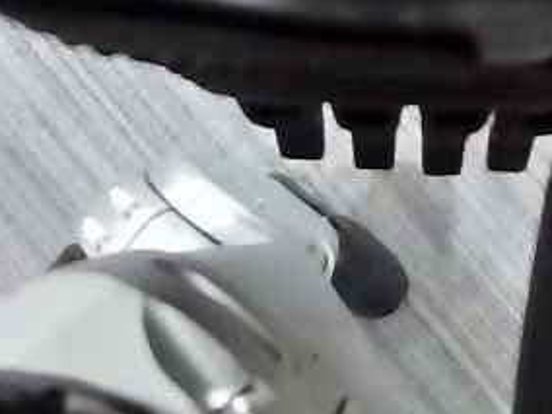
Q1. Depth order question: does point (444,214) come after point (401,70) going away from the camera?
A1. yes

Q2. Checking: how far is point (53,389) from my camera right now? Measure in mm. Roughly is fine. Reply in plain English.
A2. The camera is separated from point (53,389) by 70 mm.

Q3. How far back from the lens is point (358,275)? Measure in mm. Roughly is fine. Reply in plain English.
A3. The camera's distance to point (358,275) comes out to 490 mm.

Q4. Looking at this photo, would you say point (411,74) is nearer to the camera than point (276,383)?
A4. yes

Q5. Point (401,70) to point (444,214), how far? Measure in mm. Roughly is fine. Reply in plain English.
A5. The actual distance between point (401,70) and point (444,214) is close to 485 mm.

Q6. What's the z-distance of point (175,275) from the camera? Measure in mm. Roughly is fine. Reply in plain English.
A6. The scene depth at point (175,275) is 116 mm.

